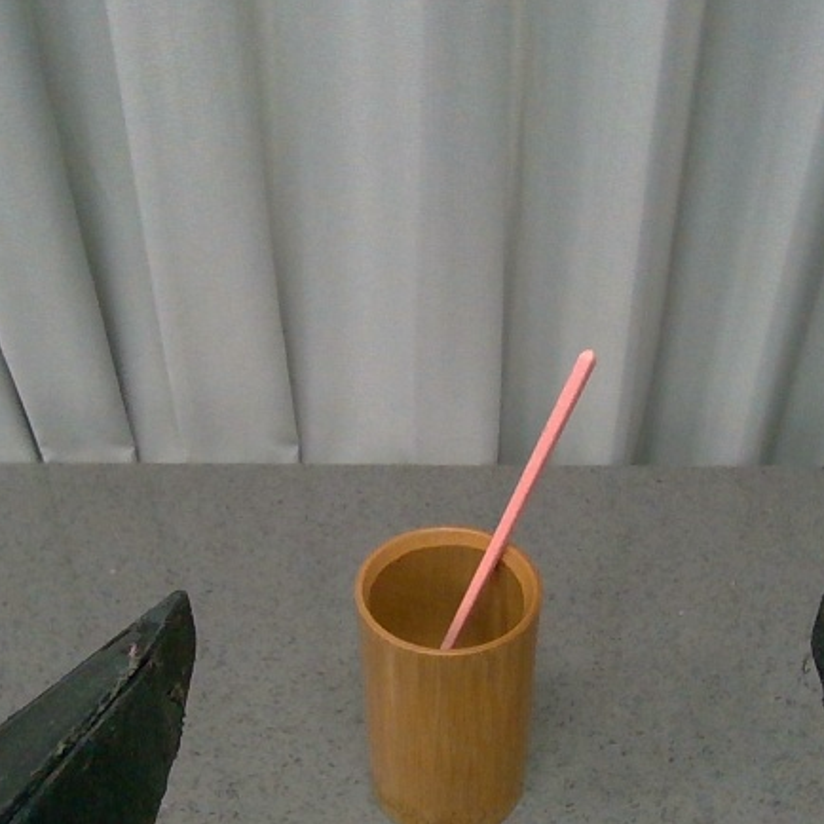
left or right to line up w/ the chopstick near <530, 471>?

right

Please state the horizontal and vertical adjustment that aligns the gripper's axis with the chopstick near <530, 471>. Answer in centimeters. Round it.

right: 4 centimeters / down: 11 centimeters

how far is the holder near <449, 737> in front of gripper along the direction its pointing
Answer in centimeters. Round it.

14 centimeters

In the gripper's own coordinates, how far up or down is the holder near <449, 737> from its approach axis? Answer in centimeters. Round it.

down: 20 centimeters

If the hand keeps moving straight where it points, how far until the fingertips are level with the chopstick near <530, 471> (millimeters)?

207 millimeters

